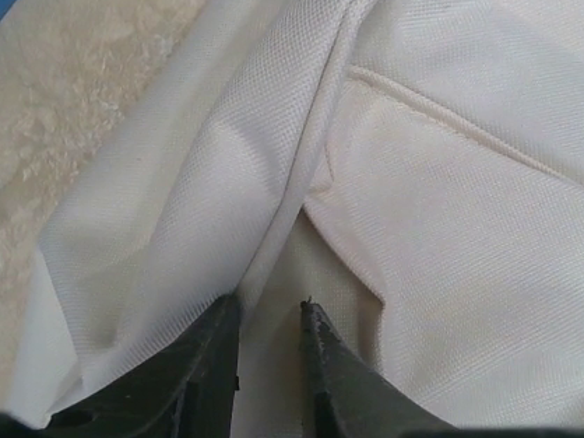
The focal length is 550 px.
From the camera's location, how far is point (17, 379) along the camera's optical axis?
21.4cm

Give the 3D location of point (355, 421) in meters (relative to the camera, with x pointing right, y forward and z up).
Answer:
(0.008, 0.072, -0.027)

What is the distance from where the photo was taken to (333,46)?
136 millimetres

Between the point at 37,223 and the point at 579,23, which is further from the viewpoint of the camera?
the point at 37,223

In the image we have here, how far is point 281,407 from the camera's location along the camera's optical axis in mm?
167

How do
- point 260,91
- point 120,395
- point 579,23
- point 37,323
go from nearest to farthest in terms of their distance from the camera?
point 120,395 < point 260,91 < point 579,23 < point 37,323

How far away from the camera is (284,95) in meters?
0.135

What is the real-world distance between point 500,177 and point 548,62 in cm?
3.6

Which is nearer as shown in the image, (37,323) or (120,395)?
(120,395)

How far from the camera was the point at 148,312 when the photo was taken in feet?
0.481

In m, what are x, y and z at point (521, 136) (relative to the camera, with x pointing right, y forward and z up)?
(0.065, 0.152, 0.023)

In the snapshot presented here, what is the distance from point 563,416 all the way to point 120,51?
0.187m

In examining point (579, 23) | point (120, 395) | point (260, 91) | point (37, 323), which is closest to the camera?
point (120, 395)

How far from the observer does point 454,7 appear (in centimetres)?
15.3

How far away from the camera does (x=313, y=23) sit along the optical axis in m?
0.133

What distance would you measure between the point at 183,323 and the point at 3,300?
109 mm

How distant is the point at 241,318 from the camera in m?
0.152

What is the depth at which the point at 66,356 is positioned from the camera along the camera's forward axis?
0.195m

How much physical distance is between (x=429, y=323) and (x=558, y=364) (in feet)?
0.119

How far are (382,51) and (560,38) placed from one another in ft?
0.178

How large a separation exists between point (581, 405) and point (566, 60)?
97mm

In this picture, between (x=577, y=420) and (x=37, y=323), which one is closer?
(x=577, y=420)

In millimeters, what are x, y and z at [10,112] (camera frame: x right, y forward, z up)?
(-107, 207, 40)
